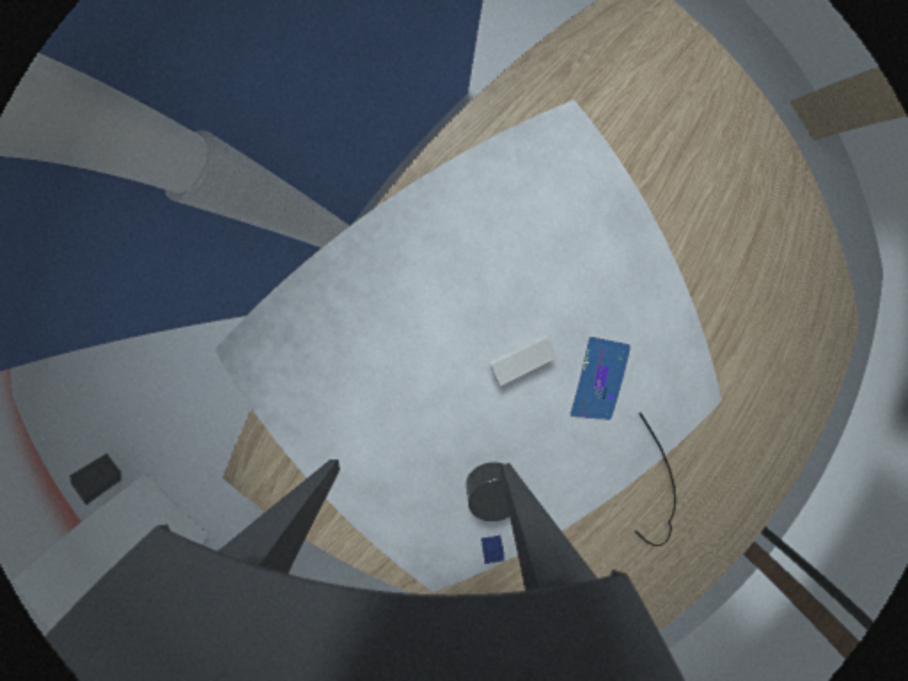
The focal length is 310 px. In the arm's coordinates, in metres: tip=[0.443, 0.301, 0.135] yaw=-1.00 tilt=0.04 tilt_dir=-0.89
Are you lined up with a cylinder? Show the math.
Cylinder: at (486, 493)
Spot straight below the gripper: (431, 361)
Error right in the picture ≈ 0.051 m
Error up in the picture ≈ -0.126 m
Picture right, in the arm's axes = (cos(yaw), sin(yaw)) = (cos(-1.00), sin(-1.00)) = (0.540, -0.841)
Picture up, in the arm's axes = (-sin(yaw), cos(yaw)) = (0.841, 0.540)
Move = error right × picture right + error up × picture up = 0.051 × (0.540, -0.841) + (-0.126) × (0.841, 0.540) = (-0.078, -0.111) m
Goal = tip + move = (0.443, 0.301) + (-0.078, -0.111) = (0.365, 0.190) m
Length of the move = √((-0.078)² + (-0.111)²) = 0.136 m
Lined up (within 0.02 m)? 0.136 ≥ 0.02, so no
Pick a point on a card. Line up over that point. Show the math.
Card: at (600, 378)
Spot straight below the gripper: (431, 361)
Error right in the picture ≈ 0.173 m
Error up in the picture ≈ -0.021 m
Picture right, in the arm's axes = (cos(yaw), sin(yaw)) = (cos(-1.00), sin(-1.00)) = (0.540, -0.841)
Picture up, in the arm's axes = (-sin(yaw), cos(yaw)) = (0.841, 0.540)
Move = error right × picture right + error up × picture up = 0.173 × (0.540, -0.841) + (-0.021) × (0.841, 0.540) = (0.076, -0.157) m
Goal = tip + move = (0.443, 0.301) + (0.076, -0.157) = (0.519, 0.144) m
Length of the move = √(0.076² + (-0.157)²) = 0.174 m
Lined up before the move (within 0.02 m)? 0.174 ≥ 0.02, so no
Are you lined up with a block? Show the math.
Block: at (524, 360)
Spot straight below the gripper: (431, 361)
Error right in the picture ≈ 0.085 m
Error up in the picture ≈ 0.003 m
Picture right, in the arm's axes = (cos(yaw), sin(yaw)) = (cos(-1.00), sin(-1.00)) = (0.540, -0.841)
Picture up, in the arm's axes = (-sin(yaw), cos(yaw)) = (0.841, 0.540)
Move = error right × picture right + error up × picture up = 0.085 × (0.540, -0.841) + 0.003 × (0.841, 0.540) = (0.048, -0.070) m
Goal = tip + move = (0.443, 0.301) + (0.048, -0.070) = (0.491, 0.231) m
Length of the move = √(0.048² + (-0.070)²) = 0.085 m
Lined up (within 0.02 m)? 0.085 ≥ 0.02, so no
